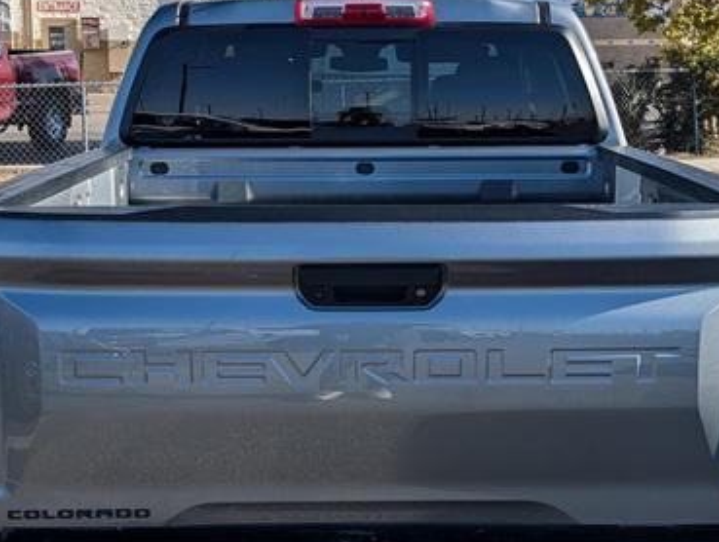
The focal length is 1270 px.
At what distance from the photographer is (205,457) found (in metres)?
2.78

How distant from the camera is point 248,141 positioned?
4666 mm

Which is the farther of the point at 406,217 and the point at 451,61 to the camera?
the point at 451,61

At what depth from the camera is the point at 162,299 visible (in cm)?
269

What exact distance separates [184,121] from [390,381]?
7.19 feet

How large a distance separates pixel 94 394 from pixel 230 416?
295 millimetres

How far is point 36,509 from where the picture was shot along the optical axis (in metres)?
2.81

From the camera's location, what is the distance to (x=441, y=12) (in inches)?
186

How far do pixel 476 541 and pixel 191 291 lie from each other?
0.86m

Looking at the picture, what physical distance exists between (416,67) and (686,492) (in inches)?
92.5

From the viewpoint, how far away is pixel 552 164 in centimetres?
460

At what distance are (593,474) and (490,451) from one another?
24cm

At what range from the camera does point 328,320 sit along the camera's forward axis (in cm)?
271

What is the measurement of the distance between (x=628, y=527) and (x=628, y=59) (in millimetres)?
29951

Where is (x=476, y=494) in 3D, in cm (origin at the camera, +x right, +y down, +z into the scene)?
(26, 50, 282)

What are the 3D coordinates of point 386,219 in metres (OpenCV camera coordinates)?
(0.06, -0.11, 2.78)

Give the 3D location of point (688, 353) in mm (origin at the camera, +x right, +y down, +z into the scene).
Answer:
(710, 179, 2721)

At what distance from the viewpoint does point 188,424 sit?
275 centimetres

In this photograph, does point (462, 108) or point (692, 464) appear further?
point (462, 108)

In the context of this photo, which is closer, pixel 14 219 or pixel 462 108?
pixel 14 219

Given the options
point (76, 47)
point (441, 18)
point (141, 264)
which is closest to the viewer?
point (141, 264)

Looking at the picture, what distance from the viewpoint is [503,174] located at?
4588mm

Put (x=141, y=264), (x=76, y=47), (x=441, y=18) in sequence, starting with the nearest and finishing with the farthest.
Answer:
(x=141, y=264) < (x=441, y=18) < (x=76, y=47)
